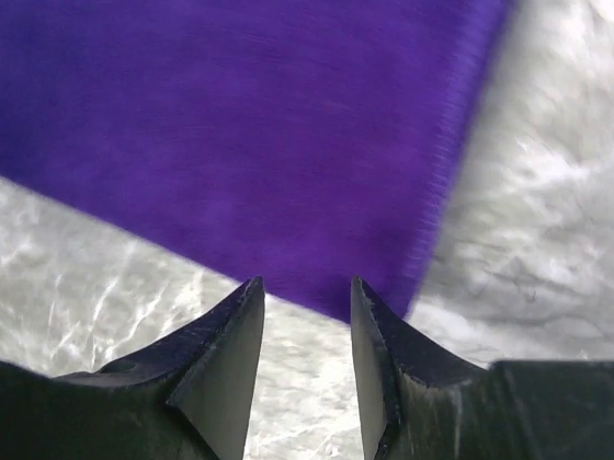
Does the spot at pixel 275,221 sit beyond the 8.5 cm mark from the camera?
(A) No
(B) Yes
B
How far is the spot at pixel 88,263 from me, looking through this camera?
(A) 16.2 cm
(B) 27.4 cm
B
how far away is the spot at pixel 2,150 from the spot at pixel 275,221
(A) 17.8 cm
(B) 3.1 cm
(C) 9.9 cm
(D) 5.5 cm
A
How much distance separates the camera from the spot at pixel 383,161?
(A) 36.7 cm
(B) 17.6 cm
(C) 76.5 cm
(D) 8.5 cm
B
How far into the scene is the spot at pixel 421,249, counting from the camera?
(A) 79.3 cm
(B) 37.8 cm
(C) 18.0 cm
C
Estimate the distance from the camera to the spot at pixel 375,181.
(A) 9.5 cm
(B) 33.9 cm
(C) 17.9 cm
C
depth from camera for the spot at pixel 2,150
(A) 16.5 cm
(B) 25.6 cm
B
